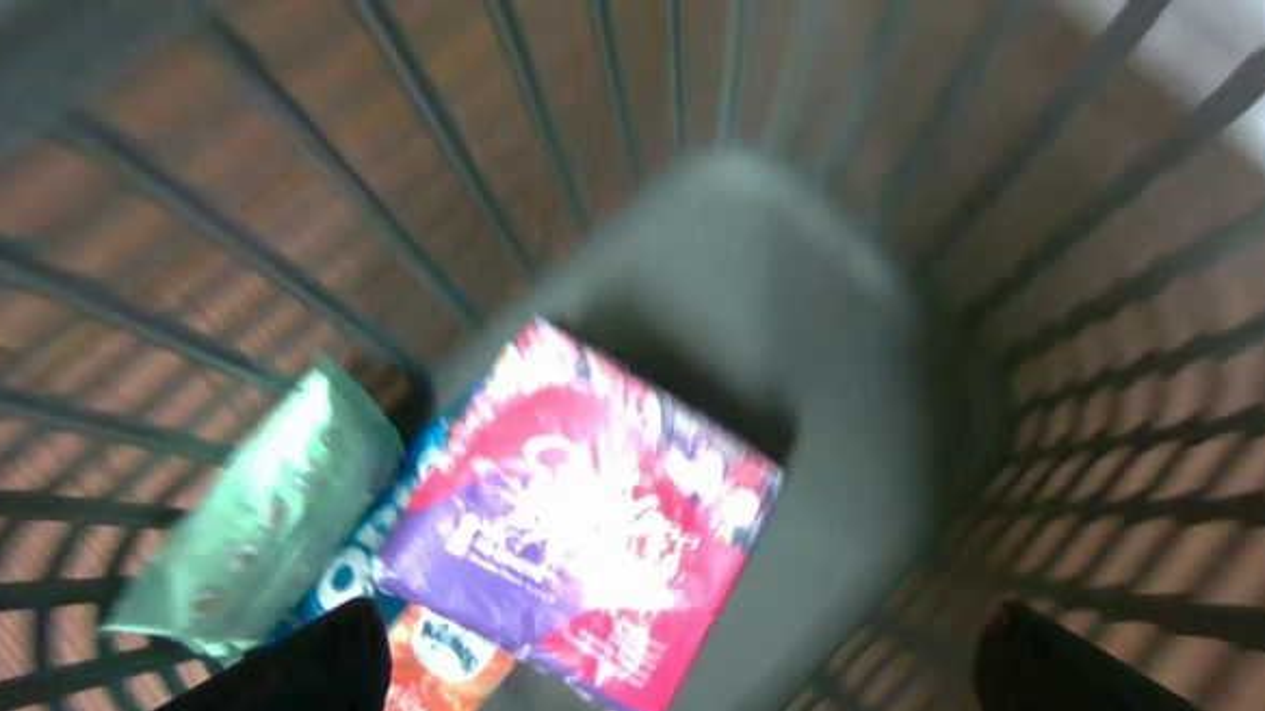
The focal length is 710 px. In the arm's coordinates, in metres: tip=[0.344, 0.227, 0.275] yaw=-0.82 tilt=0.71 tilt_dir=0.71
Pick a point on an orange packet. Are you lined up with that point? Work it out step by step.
Orange packet: pixel (449, 673)
Spot straight below the gripper: (662, 597)
Offset right in the image ~ -0.091 m
Offset up in the image ~ -0.033 m
Image right, in the arm's axes = (cos(yaw), sin(yaw)) = (cos(-0.82), sin(-0.82)) = (0.682, -0.731)
Image up, in the arm's axes = (-sin(yaw), cos(yaw)) = (0.731, 0.682)
Move = offset right * image right + offset up * image up = -0.091 * (0.682, -0.731) + (-0.033) * (0.731, 0.682) = (-0.086, 0.044) m
Goal = tip + move = (0.344, 0.227) + (-0.086, 0.044) = (0.258, 0.271) m
Length of the move = sqrt((-0.086)**2 + 0.044**2) = 0.097 m
Lined up (within 0.02 m)? 0.097 >= 0.02, so no
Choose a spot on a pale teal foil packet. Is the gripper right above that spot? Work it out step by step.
Pale teal foil packet: pixel (252, 545)
Spot straight below the gripper: (662, 597)
Offset right in the image ~ -0.156 m
Offset up in the image ~ 0.019 m
Image right, in the arm's axes = (cos(yaw), sin(yaw)) = (cos(-0.82), sin(-0.82)) = (0.682, -0.731)
Image up, in the arm's axes = (-sin(yaw), cos(yaw)) = (0.731, 0.682)
Move = offset right * image right + offset up * image up = -0.156 * (0.682, -0.731) + 0.019 * (0.731, 0.682) = (-0.093, 0.127) m
Goal = tip + move = (0.344, 0.227) + (-0.093, 0.127) = (0.251, 0.354) m
Length of the move = sqrt((-0.093)**2 + 0.127**2) = 0.157 m
Lined up (within 0.02 m)? 0.157 >= 0.02, so no
